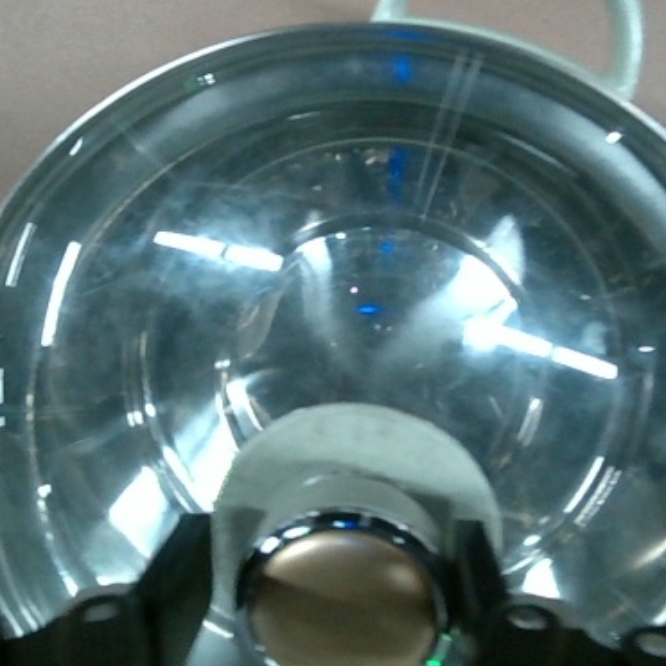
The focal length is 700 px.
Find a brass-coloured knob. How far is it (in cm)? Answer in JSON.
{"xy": [338, 604], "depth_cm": 13.5}
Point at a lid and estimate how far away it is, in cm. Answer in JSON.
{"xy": [368, 288], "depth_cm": 20.8}
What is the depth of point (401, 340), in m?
0.210
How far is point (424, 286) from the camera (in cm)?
20.7
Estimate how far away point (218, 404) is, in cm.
21.4
